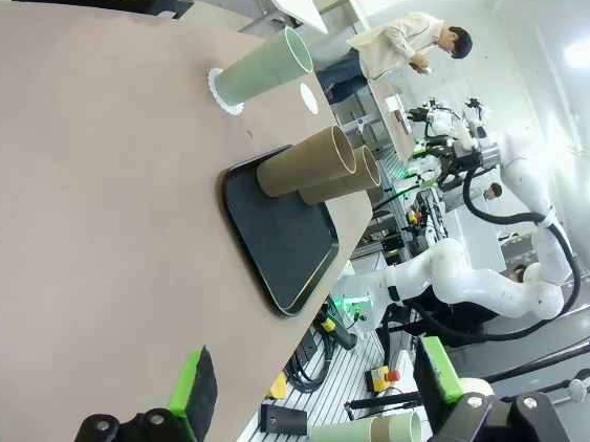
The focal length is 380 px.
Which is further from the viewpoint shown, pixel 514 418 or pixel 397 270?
pixel 397 270

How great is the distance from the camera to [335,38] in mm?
3882

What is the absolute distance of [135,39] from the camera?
1.570 ft

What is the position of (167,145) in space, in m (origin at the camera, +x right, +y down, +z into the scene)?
(-0.173, -0.102, 0.487)

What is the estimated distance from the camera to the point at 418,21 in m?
2.361

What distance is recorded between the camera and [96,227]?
35.6 centimetres

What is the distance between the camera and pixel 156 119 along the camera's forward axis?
0.481 meters

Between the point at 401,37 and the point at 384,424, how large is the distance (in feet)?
7.997

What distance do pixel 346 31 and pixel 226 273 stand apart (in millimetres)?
3993

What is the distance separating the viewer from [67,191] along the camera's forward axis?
33.5 cm

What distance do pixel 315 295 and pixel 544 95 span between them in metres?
4.577

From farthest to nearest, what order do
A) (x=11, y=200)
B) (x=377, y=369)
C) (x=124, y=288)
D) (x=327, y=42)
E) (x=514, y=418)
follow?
1. (x=327, y=42)
2. (x=377, y=369)
3. (x=124, y=288)
4. (x=11, y=200)
5. (x=514, y=418)

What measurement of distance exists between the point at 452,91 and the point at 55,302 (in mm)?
5709

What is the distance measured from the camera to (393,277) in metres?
1.086

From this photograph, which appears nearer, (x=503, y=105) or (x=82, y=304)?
(x=82, y=304)

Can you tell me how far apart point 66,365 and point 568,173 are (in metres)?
5.214

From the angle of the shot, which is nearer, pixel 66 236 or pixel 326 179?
pixel 66 236

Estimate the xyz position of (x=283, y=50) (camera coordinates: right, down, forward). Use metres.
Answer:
(-0.019, -0.272, 0.564)

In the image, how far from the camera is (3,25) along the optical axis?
0.284m

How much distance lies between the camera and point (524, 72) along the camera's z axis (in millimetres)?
4066

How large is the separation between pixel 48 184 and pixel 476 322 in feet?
10.372

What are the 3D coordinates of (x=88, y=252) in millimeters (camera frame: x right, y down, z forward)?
(-206, 33, 339)

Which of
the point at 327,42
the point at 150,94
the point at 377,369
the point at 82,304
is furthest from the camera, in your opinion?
the point at 327,42
